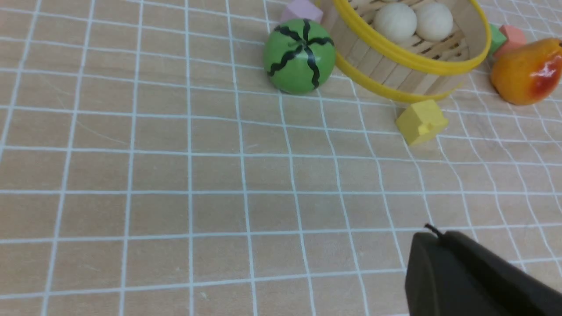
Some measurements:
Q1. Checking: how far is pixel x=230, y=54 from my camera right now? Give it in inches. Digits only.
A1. 17.5

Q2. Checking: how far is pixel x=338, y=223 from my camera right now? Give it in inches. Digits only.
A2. 14.8

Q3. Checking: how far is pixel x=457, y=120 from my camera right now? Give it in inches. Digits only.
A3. 19.8

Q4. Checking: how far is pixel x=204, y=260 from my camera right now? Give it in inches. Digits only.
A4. 12.7

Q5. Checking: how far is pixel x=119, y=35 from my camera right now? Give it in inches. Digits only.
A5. 16.2

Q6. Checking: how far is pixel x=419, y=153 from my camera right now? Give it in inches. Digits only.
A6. 17.8

